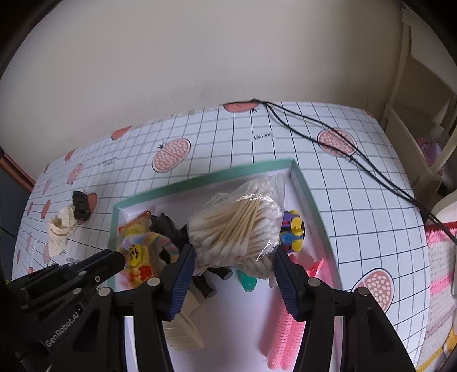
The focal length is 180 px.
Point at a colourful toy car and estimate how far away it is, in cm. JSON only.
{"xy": [292, 230], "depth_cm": 13.5}
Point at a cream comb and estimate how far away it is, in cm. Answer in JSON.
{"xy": [183, 328], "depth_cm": 10.5}
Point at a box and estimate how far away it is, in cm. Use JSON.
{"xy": [311, 200], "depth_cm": 15.5}
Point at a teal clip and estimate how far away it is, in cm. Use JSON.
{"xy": [246, 281], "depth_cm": 14.4}
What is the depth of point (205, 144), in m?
0.25
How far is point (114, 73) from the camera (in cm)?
24.8
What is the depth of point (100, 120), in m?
0.34
